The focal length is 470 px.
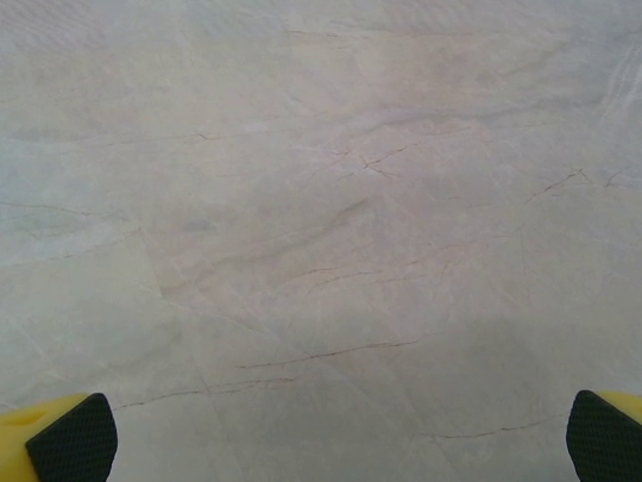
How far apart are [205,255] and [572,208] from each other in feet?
0.53

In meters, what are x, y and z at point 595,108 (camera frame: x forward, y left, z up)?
(0.239, -0.144, 0.069)

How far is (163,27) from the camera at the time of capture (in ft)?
1.03

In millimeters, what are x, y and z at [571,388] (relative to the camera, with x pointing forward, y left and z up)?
(154, -84, -50)

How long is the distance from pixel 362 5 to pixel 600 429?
1.005ft

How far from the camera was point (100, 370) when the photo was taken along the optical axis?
0.17 metres

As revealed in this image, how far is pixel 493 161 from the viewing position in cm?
22.1

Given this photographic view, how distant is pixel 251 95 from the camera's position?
262mm

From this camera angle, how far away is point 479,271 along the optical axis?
0.18 meters

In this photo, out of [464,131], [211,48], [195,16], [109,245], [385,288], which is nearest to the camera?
[385,288]

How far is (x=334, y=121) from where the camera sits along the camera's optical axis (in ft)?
0.80

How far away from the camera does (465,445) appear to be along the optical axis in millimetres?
146

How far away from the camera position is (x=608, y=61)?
26.1 cm

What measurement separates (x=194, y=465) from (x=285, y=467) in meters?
0.03

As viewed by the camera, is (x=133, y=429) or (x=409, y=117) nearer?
(x=133, y=429)

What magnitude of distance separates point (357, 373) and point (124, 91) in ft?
0.70

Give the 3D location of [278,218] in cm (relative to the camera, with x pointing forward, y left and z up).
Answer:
(20.8, 1.9, 1.0)

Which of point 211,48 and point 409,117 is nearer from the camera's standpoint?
point 409,117

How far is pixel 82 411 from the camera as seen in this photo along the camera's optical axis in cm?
8.5

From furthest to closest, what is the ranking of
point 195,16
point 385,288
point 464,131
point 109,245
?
point 195,16
point 464,131
point 109,245
point 385,288

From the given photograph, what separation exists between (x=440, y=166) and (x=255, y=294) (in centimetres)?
10.7

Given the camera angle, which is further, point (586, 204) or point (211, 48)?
point (211, 48)

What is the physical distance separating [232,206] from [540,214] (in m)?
0.14
